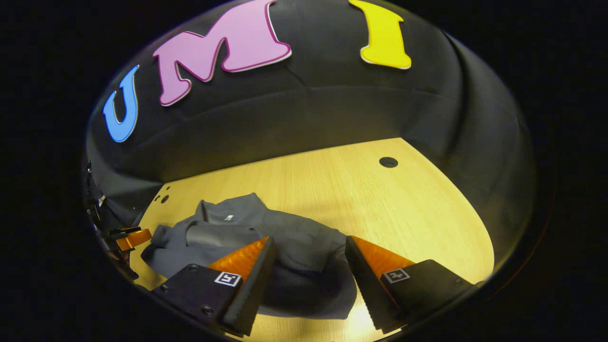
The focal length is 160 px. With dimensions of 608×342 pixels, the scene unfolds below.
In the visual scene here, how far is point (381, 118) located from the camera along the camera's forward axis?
1.274 ft

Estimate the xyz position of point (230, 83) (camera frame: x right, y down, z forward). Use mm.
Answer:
(-169, -235, 254)

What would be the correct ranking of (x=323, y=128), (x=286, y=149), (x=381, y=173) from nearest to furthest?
(x=381, y=173) < (x=323, y=128) < (x=286, y=149)

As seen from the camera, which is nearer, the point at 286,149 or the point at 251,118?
the point at 251,118

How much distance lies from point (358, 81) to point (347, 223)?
36.0cm

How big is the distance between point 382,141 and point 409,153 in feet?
0.35

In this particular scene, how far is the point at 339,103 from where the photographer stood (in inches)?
13.42

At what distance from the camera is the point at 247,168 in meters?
0.47

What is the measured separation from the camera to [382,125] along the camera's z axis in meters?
0.41

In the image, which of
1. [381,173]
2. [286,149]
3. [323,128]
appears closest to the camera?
[381,173]

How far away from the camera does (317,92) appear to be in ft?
1.02

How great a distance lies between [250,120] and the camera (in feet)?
1.15

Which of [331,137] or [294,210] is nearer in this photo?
[294,210]

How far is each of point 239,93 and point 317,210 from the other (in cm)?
34.2

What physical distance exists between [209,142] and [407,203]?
0.54m

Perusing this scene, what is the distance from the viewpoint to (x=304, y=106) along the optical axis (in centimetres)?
34.0

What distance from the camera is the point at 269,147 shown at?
1.447 ft

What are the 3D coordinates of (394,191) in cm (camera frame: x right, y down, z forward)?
(18.8, 3.9, 27.8)

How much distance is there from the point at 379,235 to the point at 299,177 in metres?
0.24

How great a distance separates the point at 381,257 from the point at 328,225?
16.8cm

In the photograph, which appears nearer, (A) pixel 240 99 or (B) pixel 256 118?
(A) pixel 240 99

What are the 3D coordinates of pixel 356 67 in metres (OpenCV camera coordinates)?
(0.121, -0.284, 0.255)

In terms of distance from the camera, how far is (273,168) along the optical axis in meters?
0.44
